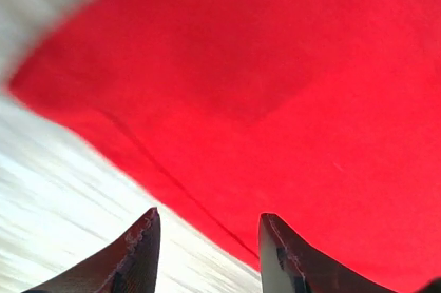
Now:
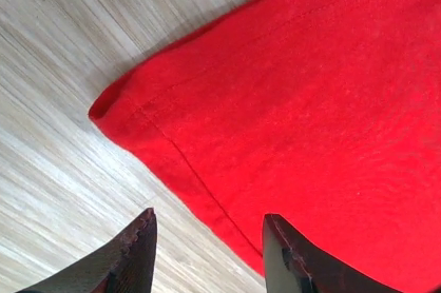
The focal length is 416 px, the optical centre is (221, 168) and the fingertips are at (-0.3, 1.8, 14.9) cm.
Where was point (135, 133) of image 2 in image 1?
[63, 104]
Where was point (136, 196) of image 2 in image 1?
[81, 174]
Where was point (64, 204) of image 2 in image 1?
[9, 187]
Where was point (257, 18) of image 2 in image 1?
out of view
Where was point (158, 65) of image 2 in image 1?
[78, 27]
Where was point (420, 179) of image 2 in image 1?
[415, 149]
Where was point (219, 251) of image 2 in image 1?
[187, 233]
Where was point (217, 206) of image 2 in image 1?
[175, 184]
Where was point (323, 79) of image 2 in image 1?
[278, 35]
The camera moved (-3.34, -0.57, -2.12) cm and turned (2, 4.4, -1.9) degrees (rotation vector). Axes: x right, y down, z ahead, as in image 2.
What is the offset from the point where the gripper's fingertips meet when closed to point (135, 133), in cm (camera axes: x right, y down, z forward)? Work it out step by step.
Match in image 1: (63, 104)
Lens distortion: small
Corrected for the turn = (63, 104) rotated by (-2, -4.4, 1.9) degrees = (28, 111)
Shift in x = 28 - 135 = -107 px
Pixels from centre = 28 - 221 = -193 px
Depth = (focal length * move right - pixels from centre * move ahead) / shift = (416 * (-3.34) - (-193) * (-2.12)) / (-107) = (-1389.44 - 409.16) / (-107) = -1798.6 / (-107) = 16.8 cm
Right of the camera = (x - centre x) * depth / focal length = (135 - 221) * 16.8 / 416 = -3.5 cm
Down from the camera = (y - centre y) * depth / focal length = (133 - 168) * 16.8 / 416 = -1.4 cm
Offset = (right, down, depth) - fingertips = (-3.5, -1.4, 16.8) - (-0.3, 1.8, 14.9) = (-3.2, -3.2, 1.9) cm
Would closing now pinch that exact spot? no
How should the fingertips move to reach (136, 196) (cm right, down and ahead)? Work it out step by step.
Match in image 1: (81, 174)
Lens distortion: small
Corrected for the turn = (81, 174) rotated by (-2, -4.4, 1.9) degrees = (44, 184)
Shift in x = 44 - 136 = -92 px
Pixels from centre = 44 - 221 = -177 px
Depth = (focal length * move right - pixels from centre * move ahead) / shift = (416 * (-3.34) - (-177) * (-2.12)) / (-92) = (-1389.44 - 375.24) / (-92) = -1764.68 / (-92) = 19.2 cm
Right of the camera = (x - centre x) * depth / focal length = (136 - 221) * 19.2 / 416 = -3.9 cm
Down from the camera = (y - centre y) * depth / focal length = (196 - 168) * 19.2 / 416 = 1.3 cm
Offset = (right, down, depth) - fingertips = (-3.9, 1.3, 19.2) - (-0.3, 1.8, 14.9) = (-3.6, -0.5, 4.3) cm
Would closing now pinch that exact spot? no
